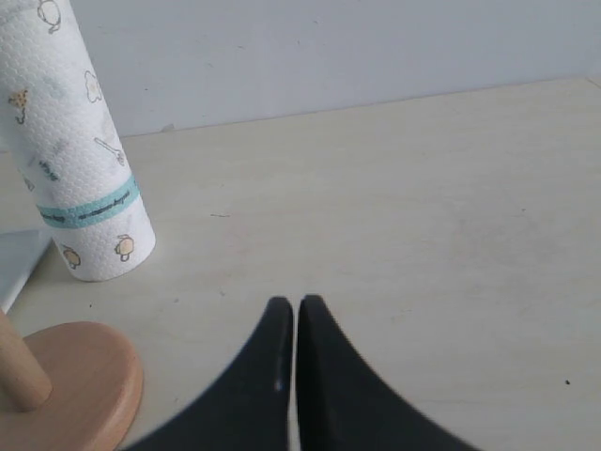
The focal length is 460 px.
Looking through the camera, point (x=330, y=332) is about 9.7 cm away.
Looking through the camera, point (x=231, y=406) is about 7.0 cm away.
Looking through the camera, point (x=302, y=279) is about 39.2 cm away.
